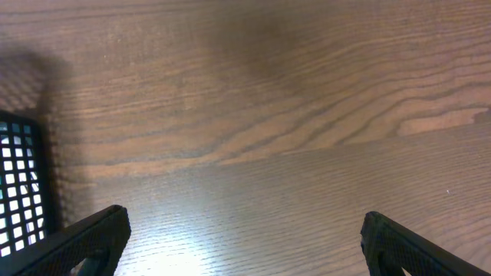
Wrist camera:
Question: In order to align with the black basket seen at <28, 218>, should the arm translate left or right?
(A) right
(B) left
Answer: B

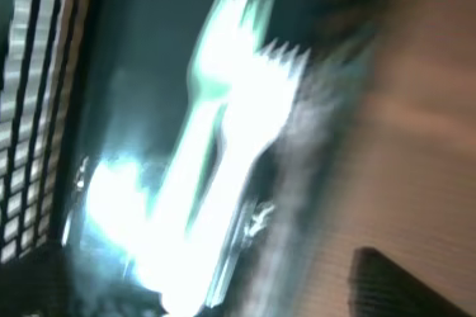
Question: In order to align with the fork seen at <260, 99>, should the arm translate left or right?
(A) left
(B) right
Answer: B

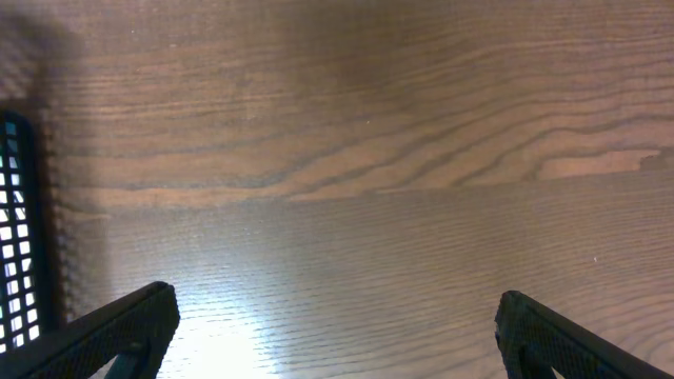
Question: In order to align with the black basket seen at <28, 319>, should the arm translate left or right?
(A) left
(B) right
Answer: A

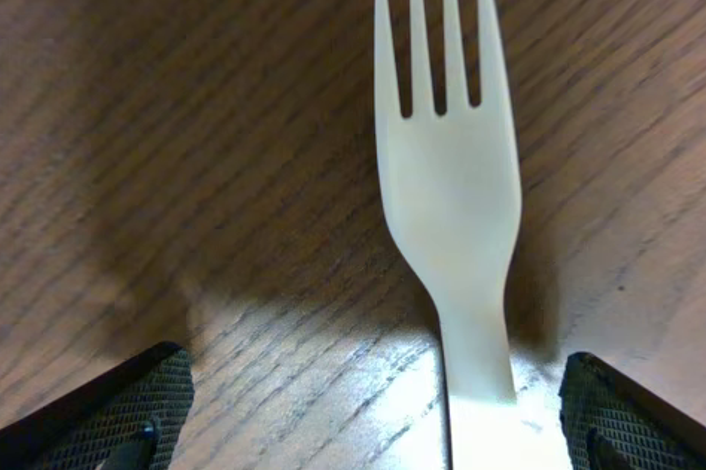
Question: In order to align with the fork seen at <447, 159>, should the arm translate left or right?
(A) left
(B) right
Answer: B

